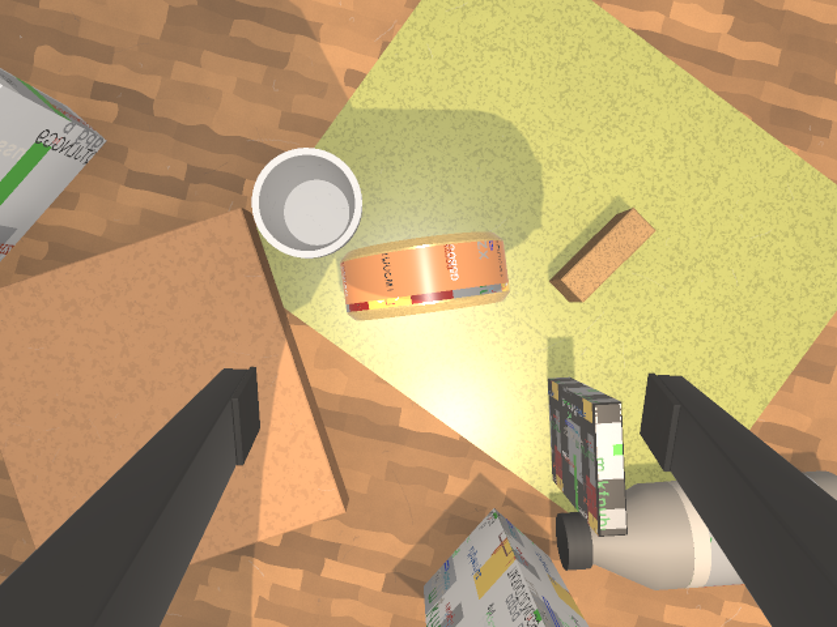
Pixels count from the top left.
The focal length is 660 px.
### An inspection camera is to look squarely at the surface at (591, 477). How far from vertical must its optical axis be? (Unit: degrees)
~88 degrees.

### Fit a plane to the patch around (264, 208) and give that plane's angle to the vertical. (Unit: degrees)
~6 degrees.

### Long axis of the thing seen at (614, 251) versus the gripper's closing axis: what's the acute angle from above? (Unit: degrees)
~46 degrees.

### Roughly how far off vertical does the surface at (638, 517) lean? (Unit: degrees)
~40 degrees.

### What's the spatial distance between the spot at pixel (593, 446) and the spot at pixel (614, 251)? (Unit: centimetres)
~11 centimeters.

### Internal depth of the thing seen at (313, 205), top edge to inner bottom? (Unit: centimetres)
~4 centimeters.

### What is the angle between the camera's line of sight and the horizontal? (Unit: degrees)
~88 degrees.

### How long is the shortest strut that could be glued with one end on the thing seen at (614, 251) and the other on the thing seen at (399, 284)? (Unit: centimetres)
~3 centimeters.

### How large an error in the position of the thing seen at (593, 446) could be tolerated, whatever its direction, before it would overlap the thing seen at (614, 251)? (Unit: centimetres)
~4 centimeters.

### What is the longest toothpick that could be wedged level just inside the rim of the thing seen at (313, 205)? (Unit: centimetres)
~5 centimeters.

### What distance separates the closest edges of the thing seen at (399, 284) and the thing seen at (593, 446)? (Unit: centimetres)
~6 centimeters.

